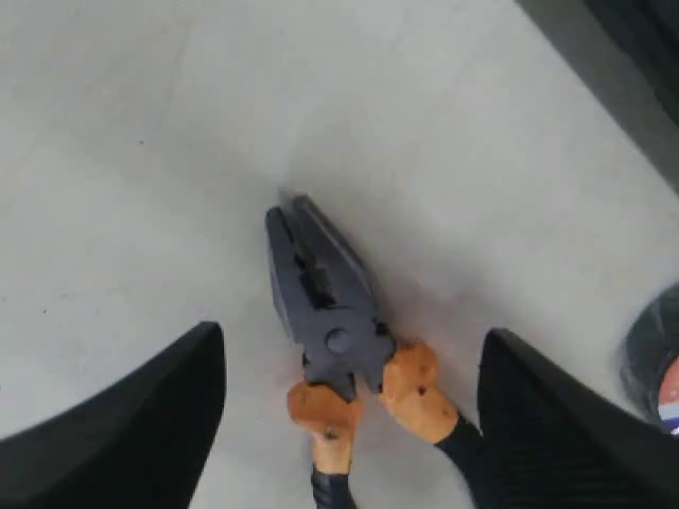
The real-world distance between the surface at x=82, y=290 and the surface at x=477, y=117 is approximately twelve centimetres.
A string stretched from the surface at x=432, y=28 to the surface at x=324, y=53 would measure three centimetres.
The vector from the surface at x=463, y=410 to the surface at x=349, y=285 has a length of seven centimetres.
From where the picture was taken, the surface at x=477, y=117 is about thirteen centimetres away.
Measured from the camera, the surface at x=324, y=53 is thirteen centimetres away.
